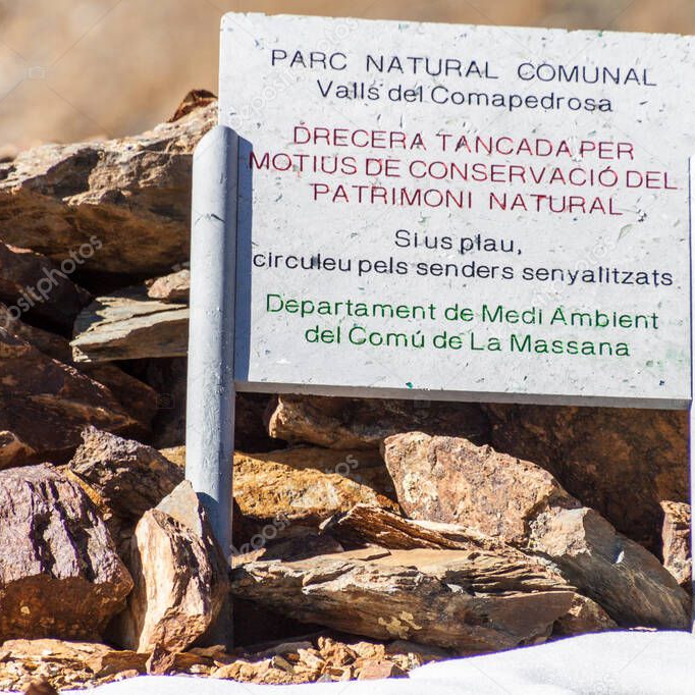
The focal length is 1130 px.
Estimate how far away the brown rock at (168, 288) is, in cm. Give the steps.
Opposite edges: (146, 286), (190, 286)
Actual span ~ 21.8 cm
Span in the image = 190 - 146 = 44 px
Distance = focal length * actual span / span in the image = 1130 * 21.8 / 44 = 559.9 cm
